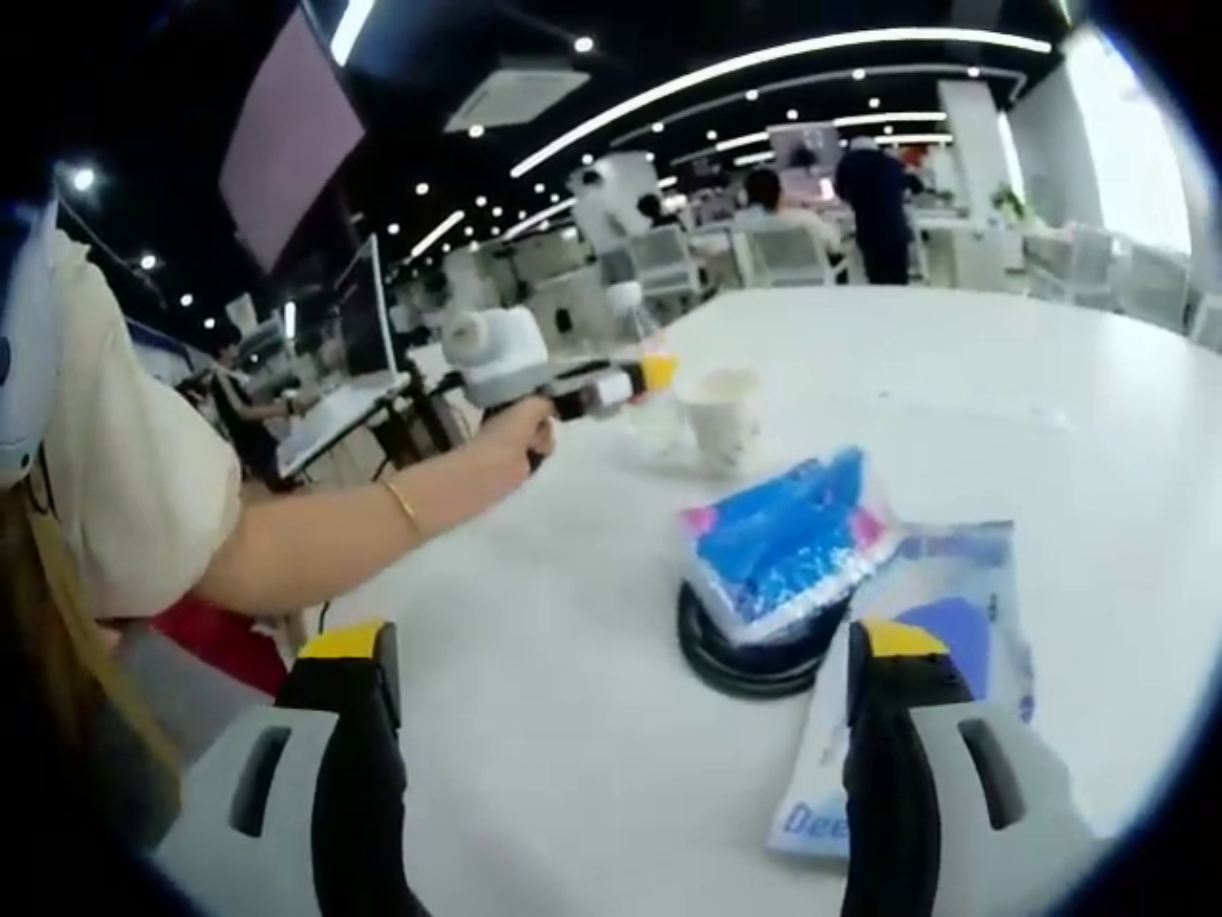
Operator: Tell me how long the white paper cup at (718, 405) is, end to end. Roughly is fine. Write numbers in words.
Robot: Nine centimetres.
